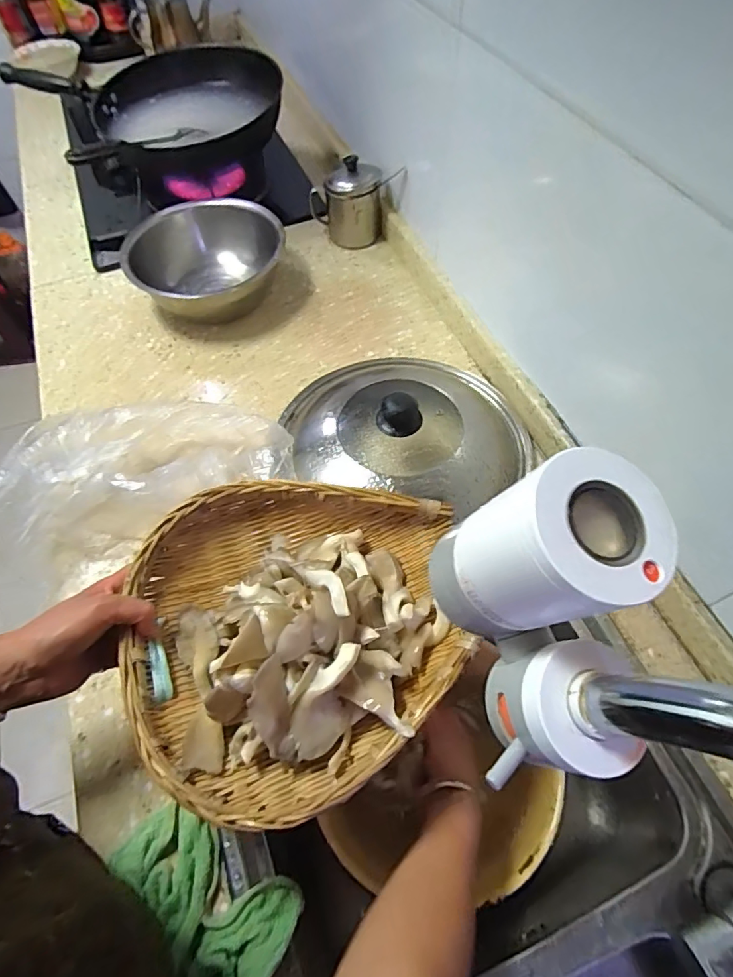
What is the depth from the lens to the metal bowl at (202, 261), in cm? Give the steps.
Opposite edges: (119, 259), (280, 259)
Physical size across the line of sight: about 25.5 cm
Apparent size = 280 - 119 = 161 px
Focal length: about 510 px
Distance = focal length * physical size / apparent size = 510 * 25.5 / 161 = 80.8 cm
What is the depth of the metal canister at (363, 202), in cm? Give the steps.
Opposite edges: (365, 162), (338, 246)
Physical size across the line of sight: about 15.2 cm
Apparent size = sqrt((365 - 338)^2 + (246 - 162)^2) = 88 px
Distance = focal length * physical size / apparent size = 510 * 15.2 / 88 = 88.1 cm
